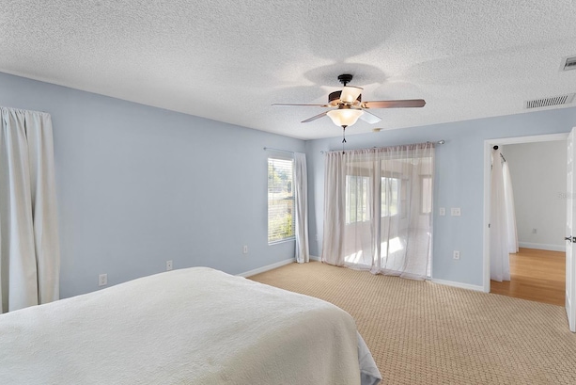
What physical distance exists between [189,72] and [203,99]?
759 mm

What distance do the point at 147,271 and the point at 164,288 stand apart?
167cm

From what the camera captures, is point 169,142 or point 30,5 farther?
point 169,142

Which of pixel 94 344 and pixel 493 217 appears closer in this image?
pixel 94 344

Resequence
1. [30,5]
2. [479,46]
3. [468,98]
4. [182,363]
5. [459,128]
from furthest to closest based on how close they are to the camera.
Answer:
[459,128] > [468,98] > [479,46] > [30,5] > [182,363]

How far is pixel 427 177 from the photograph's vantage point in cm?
451

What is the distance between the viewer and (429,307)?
3.52 meters

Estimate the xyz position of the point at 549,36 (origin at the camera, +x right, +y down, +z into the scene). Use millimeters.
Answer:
(1681, -1003, 1901)

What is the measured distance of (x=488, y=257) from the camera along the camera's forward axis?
160 inches

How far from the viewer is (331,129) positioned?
15.9 feet

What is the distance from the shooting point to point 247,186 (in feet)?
15.6

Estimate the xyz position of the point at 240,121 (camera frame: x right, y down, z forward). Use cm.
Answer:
(-70, -103, 434)

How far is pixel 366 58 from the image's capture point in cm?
223

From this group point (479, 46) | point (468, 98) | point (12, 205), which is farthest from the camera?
point (468, 98)

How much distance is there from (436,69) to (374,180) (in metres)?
2.68

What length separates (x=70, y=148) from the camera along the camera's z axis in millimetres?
2932

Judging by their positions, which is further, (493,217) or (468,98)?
(493,217)

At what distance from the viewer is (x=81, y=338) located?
1466 millimetres

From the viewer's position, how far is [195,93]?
3076 millimetres

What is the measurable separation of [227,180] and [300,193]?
1.62m

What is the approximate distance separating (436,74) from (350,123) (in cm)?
82

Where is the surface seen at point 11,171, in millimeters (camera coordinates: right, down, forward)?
(-2315, -172, 2501)

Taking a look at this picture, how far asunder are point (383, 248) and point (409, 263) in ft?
1.47
